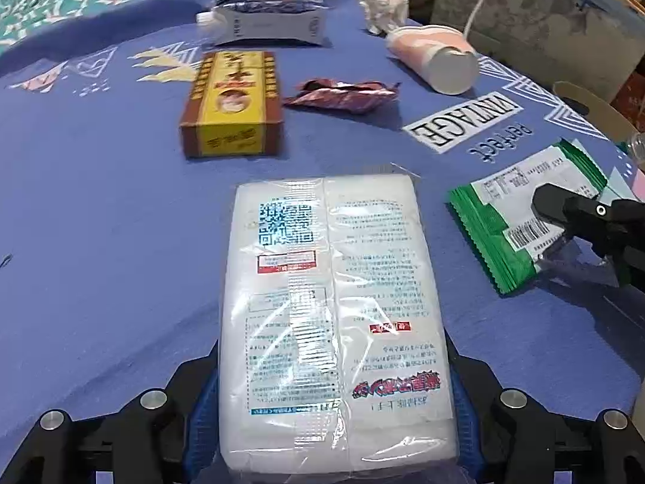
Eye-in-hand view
Express, in the camera's frame, the shift needed to bring the crumpled red wrapper located at (341,96) to the location of the pink tube located at (433,54): left/right, up/down, forward/back. Answer: Right 81 mm, up 61 mm and forward 39 mm.
Depth from the camera, the yellow box located at (232,105) as reference: is the white plastic-wrapped pack located at (332,311) closer or farther? Answer: Closer.
Toward the white plastic-wrapped pack located at (332,311) in the image: is the pink tube located at (433,54) moved up or down? Answer: Down.
Suppose the fingers open to 100 mm. Is the white plastic-wrapped pack located at (332,311) too wide to slip between them? Write 1 for yes and 0 for no. Answer: 0
Locate the yellow box located at (232,105) first; is the pink tube located at (433,54) on its left or right side in the image? Answer: Right.
right or left: where does the yellow box located at (232,105) have to go to get to the white plastic-wrapped pack located at (332,311)? Answer: Right.
